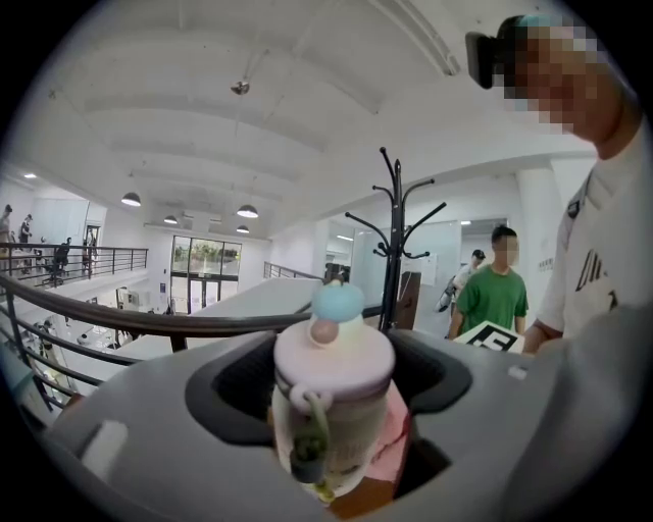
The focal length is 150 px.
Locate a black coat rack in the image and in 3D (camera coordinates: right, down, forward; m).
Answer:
[394, 236], at (0.238, -0.079, 0.533)

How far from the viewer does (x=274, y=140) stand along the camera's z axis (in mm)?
2540

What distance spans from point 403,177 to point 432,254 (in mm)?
2076

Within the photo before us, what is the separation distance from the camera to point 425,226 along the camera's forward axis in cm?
293.7

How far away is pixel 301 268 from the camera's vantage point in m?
3.86

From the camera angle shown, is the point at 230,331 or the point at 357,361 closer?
the point at 357,361

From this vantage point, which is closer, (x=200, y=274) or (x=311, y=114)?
(x=311, y=114)

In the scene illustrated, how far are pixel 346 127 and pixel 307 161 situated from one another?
125.2cm

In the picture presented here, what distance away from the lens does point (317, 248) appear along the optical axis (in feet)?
11.47

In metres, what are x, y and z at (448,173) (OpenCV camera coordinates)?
(1.021, -0.719, 1.025)

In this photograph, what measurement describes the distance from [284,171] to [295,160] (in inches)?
21.83

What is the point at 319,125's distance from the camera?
7.320 feet

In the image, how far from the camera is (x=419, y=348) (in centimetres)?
7.5

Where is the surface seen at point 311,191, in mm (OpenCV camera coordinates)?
(-368, -1417, 3109)

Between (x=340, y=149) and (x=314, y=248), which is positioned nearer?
(x=340, y=149)

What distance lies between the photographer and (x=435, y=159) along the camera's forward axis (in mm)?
1082

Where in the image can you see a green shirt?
(495, 291)

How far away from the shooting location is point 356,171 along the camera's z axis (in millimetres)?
1990

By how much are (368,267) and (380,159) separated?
107.30 inches
